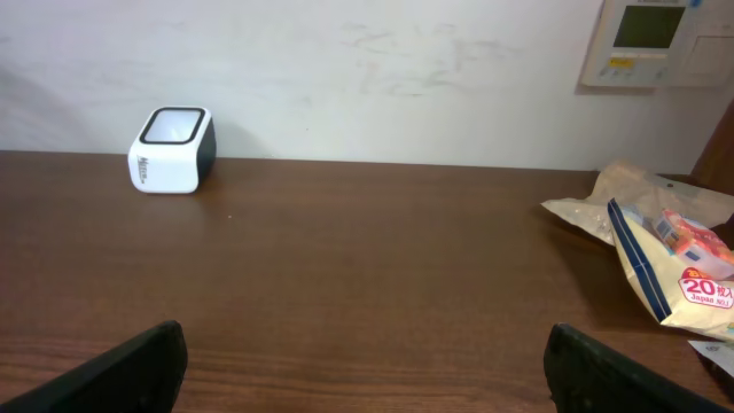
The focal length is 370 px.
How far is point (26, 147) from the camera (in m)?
0.628
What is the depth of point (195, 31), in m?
0.543
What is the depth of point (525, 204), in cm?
51.6
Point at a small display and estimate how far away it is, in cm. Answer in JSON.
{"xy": [650, 22], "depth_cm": 50.0}
